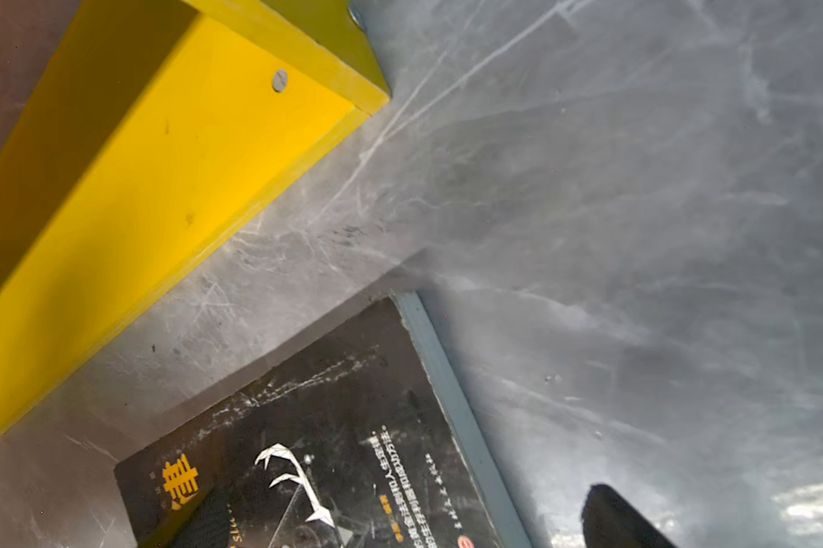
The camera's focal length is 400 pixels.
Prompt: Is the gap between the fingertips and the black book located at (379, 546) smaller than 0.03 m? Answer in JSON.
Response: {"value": false}

